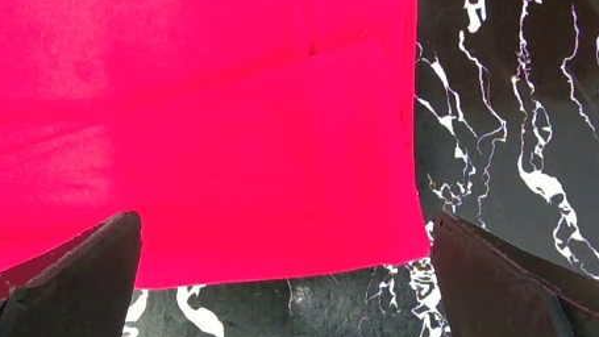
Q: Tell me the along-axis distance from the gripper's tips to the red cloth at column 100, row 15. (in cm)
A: Roughly 18.7 centimeters
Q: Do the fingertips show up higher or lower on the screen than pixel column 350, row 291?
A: Higher
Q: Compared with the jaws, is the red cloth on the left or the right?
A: Left
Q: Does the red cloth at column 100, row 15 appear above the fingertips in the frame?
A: Yes
